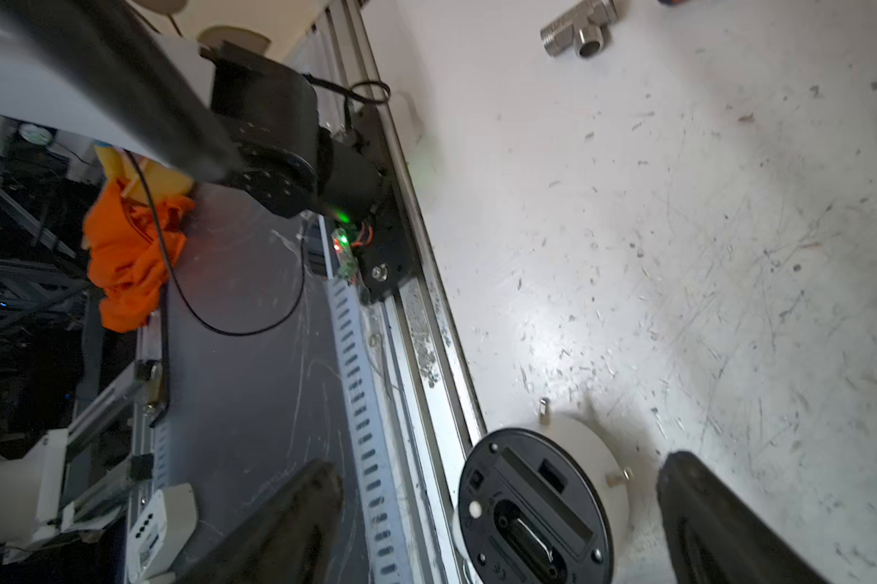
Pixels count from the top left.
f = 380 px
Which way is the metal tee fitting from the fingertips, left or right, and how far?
Roughly 2.2in right for the metal tee fitting.

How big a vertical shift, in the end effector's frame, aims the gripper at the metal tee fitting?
It's 4.3in up.

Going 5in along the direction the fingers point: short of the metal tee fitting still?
Yes.

